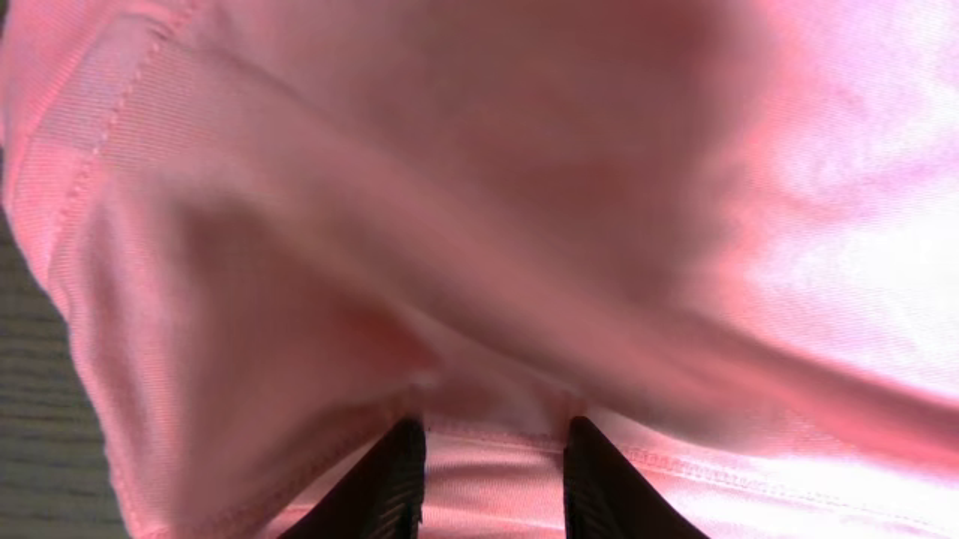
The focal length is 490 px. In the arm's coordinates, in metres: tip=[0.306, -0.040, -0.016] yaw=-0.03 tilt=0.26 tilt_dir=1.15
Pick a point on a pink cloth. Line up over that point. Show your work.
Pink cloth: at (498, 216)
Spot straight below the gripper: (478, 435)
Gap right in the picture ≈ 0.004 m
Gap up in the picture ≈ 0.044 m
Picture right, in the arm's axes = (cos(yaw), sin(yaw)) = (cos(-0.03), sin(-0.03)) = (1.000, -0.030)
Picture up, in the arm's axes = (-sin(yaw), cos(yaw)) = (0.030, 1.000)
Move = gap right × picture right + gap up × picture up = 0.004 × (1.000, -0.030) + 0.044 × (0.030, 1.000) = (0.005, 0.044) m
Target = tip + move = (0.306, -0.040) + (0.005, 0.044) = (0.311, 0.004) m
Length of the move = √(0.005² + 0.044²) = 0.044 m
Lined up before the move (within 0.02 m)? 0.044 ≥ 0.02, so no
